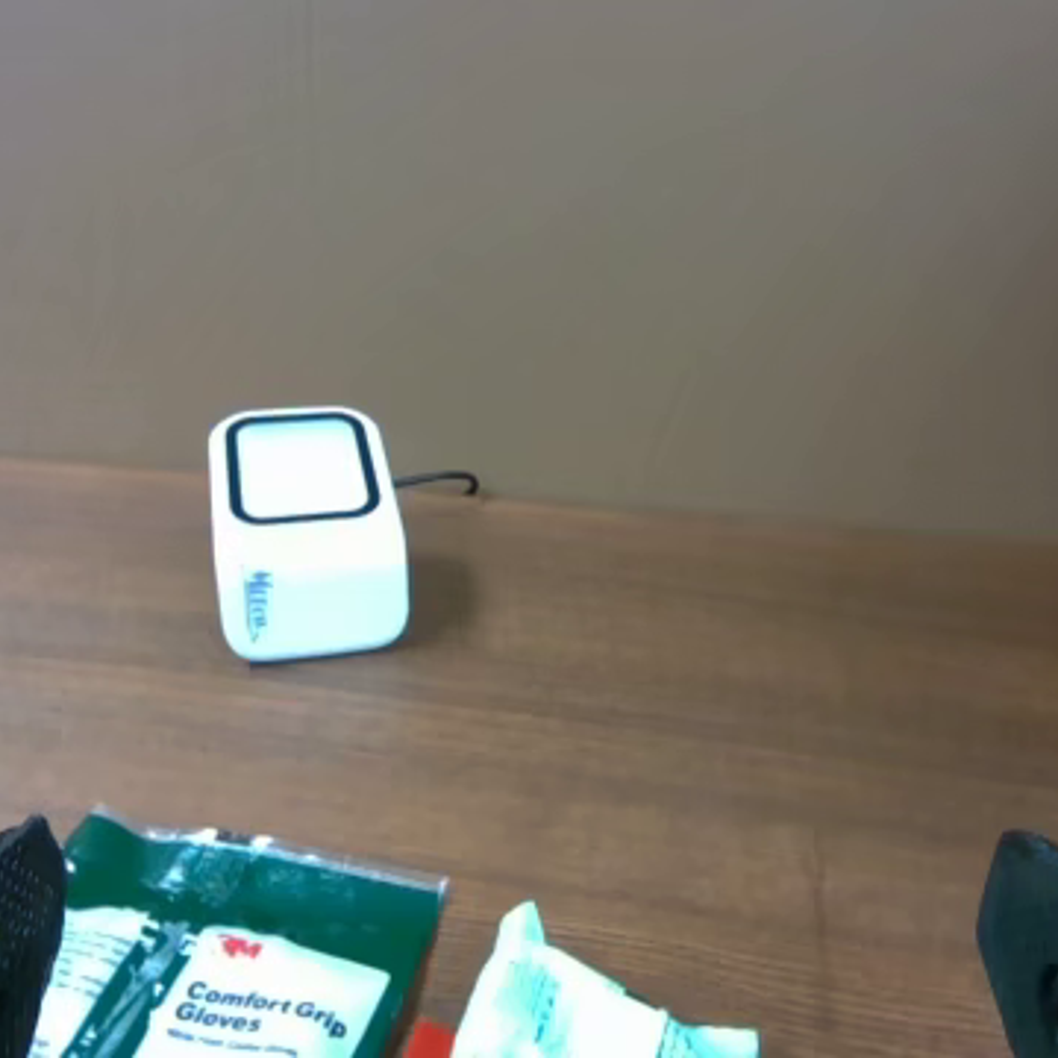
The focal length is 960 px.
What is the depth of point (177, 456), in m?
0.66
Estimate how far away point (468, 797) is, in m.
0.37
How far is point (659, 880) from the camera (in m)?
0.34
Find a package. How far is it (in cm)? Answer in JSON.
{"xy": [248, 941], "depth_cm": 29.7}
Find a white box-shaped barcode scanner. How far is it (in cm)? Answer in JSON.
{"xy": [307, 515], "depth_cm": 45.4}
